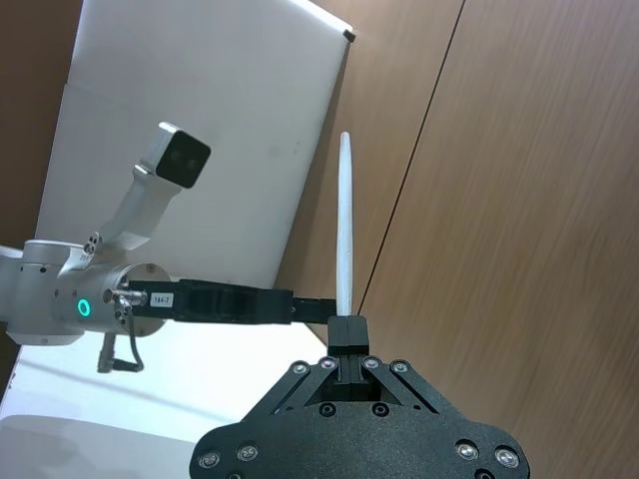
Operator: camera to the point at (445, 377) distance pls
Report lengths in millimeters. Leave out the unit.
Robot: 559
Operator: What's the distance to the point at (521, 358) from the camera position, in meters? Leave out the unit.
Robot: 0.470
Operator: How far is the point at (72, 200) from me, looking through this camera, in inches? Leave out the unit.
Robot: 33.9
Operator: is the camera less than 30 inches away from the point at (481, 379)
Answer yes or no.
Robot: yes
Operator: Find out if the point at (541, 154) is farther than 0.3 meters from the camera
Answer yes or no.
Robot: yes
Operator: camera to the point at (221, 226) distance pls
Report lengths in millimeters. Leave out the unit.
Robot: 1008
